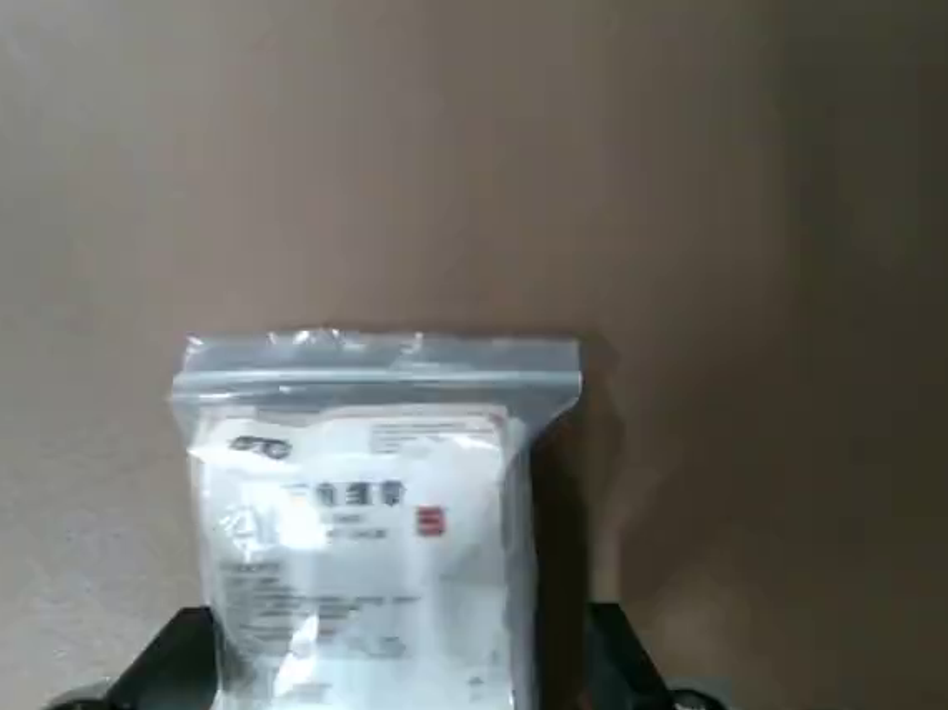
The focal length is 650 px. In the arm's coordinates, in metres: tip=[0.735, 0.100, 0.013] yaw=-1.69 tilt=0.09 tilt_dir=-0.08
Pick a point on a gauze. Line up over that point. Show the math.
Gauze: at (366, 559)
Going straight down, the gripper lands at: (405, 612)
Gap right in the image ≈ -0.005 m
Gap up in the image ≈ 0.020 m
Image right, in the arm's axes = (cos(yaw), sin(yaw)) = (cos(-1.69), sin(-1.69)) = (-0.119, -0.993)
Image up, in the arm's axes = (-sin(yaw), cos(yaw)) = (0.993, -0.119)
Move = gap right × image right + gap up × image up = -0.005 × (-0.119, -0.993) + 0.020 × (0.993, -0.119) = (0.020, 0.003) m
Target = tip + move = (0.735, 0.100) + (0.020, 0.003) = (0.755, 0.103) m
Distance to move = √(0.020² + 0.003²) = 0.02022 m
Lined up before the move (within 0.02 m)? 0.02022 ≥ 0.02, so no
